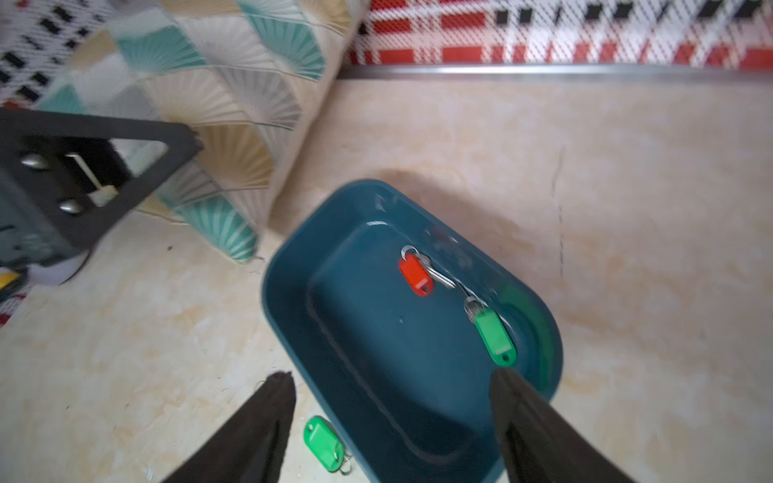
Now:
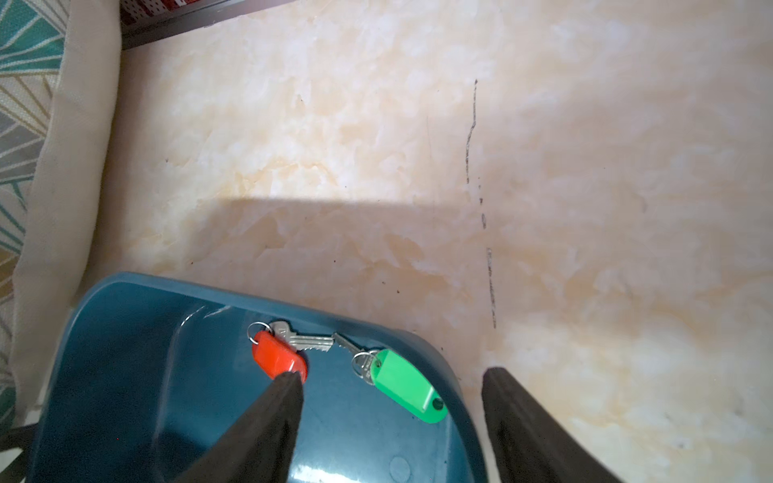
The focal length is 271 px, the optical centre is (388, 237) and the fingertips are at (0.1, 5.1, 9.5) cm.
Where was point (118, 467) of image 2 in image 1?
[286, 294]
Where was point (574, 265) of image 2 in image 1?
[613, 251]
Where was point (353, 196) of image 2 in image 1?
[476, 191]
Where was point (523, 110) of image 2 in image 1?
[589, 167]
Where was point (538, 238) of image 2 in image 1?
[593, 233]
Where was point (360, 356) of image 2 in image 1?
[472, 301]
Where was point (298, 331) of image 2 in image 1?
[434, 268]
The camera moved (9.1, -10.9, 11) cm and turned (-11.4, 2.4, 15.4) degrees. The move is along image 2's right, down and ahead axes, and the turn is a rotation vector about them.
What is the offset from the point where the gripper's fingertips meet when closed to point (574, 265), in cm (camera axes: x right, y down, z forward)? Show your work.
Match in image 1: (613, 251)
Lens distortion: small
Without the rotation = (613, 251) rotated by (11.4, -2.4, -15.4) degrees = (590, 139)
Disparity in y = 139 - 265 = -126 px
Pixels from centre = 139 - 237 = -98 px
Depth = (focal length × move down - pixels from centre × move ahead) / disparity = (271 × (-10.9) - (-98) × 11) / (-126) = (-2953.9 - (-1078)) / (-126) = -1875.9 / (-126) = 14.9 cm
Right of the camera = (x - centre x) × depth / focal length = (574 - 388) × 14.9 / 271 = 10.2 cm
Down from the camera = (y - centre y) × depth / focal length = (265 - 237) × 14.9 / 271 = 1.5 cm
From the fingertips = (right, down, depth) - fingertips = (10.2, 1.5, 14.9) - (0.1, 5.1, 9.5) = (10.1, -3.6, 5.4) cm
If I closed now, would that point be between the fingertips? no
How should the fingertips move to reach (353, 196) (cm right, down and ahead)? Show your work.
Match in image 1: (476, 191)
Lens distortion: small
Without the rotation = (476, 191) rotated by (11.4, -2.4, -15.4) degrees = (445, 112)
Disparity in x = 445 - 353 = 92 px
Pixels from centre = 445 - 388 = 57 px
Depth = (focal length × move right - pixels from centre × move ahead) / disparity = (271 × 9.1 - 57 × 11) / 92 = (2466.1 - 627) / 92 = 1839.1 / 92 = 20.0 cm
Right of the camera ≈ -2.6 cm
Down from the camera ≈ -2.8 cm
From the fingertips = (right, down, depth) - fingertips = (-2.6, -2.8, 20.0) - (0.1, 5.1, 9.5) = (-2.7, -7.9, 10.5) cm
If I closed now, would that point be between the fingertips? no
